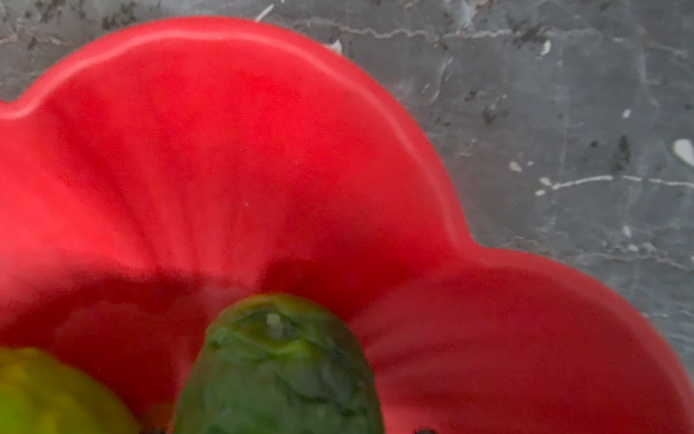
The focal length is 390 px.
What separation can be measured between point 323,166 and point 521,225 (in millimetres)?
77

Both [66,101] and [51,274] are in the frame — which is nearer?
[66,101]

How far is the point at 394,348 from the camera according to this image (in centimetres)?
11.2

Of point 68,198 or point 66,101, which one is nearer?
point 66,101

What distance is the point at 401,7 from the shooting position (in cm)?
11.9

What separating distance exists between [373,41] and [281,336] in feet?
0.279

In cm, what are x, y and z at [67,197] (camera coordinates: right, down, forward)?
(-7.0, -0.5, 8.8)

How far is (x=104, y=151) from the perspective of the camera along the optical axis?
0.079m

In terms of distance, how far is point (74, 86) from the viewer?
0.065 metres

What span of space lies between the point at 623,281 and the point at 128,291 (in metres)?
0.158

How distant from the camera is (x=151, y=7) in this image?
0.361 feet

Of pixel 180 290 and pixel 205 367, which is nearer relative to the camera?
pixel 205 367

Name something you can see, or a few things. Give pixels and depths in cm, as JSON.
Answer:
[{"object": "red plate", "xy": [239, 78], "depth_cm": 7.1}, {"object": "dark green fruit", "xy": [275, 418], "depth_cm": 7.5}]

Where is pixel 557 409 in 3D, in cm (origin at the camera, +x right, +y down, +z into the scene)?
(4.9, 4.3, 9.9)

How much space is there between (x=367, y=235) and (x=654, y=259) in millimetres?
103

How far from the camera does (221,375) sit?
0.078 metres

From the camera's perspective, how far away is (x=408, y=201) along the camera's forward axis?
78 mm

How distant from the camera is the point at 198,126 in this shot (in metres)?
0.079
